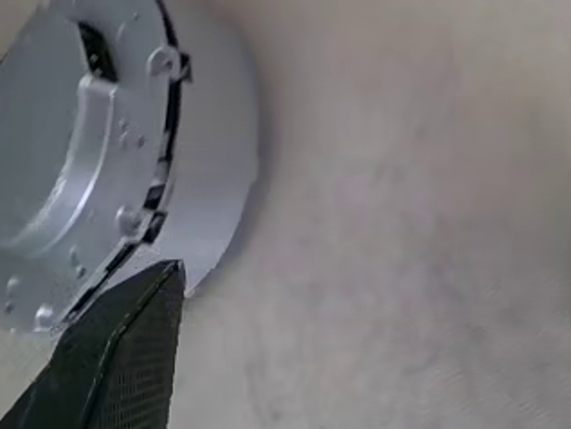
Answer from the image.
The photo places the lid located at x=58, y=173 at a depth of 15.4 cm.
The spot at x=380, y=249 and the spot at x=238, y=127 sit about 4.5 cm from each other.
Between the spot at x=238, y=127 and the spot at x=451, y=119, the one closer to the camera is the spot at x=451, y=119.
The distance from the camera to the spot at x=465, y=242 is 13.9 cm.
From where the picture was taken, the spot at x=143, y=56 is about 15.7 cm away.
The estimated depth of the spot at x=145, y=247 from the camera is 15.7 cm.
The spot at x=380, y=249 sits 15.1 cm from the camera.
